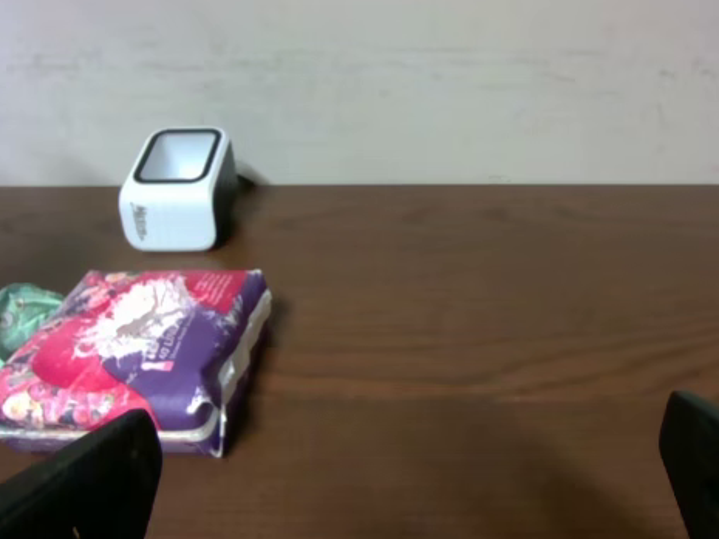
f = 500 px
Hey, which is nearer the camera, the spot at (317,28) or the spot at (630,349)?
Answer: It's the spot at (630,349).
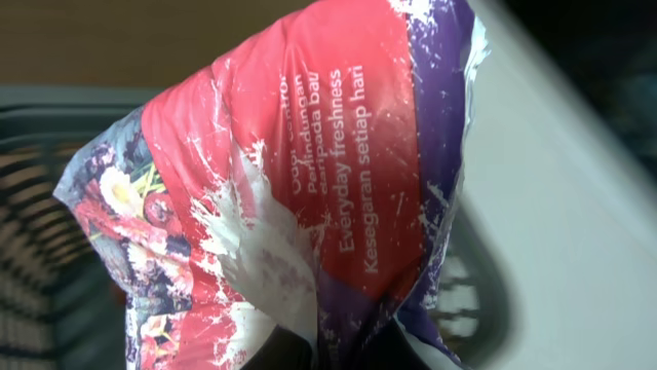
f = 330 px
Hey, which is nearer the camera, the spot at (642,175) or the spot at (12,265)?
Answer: It's the spot at (12,265).
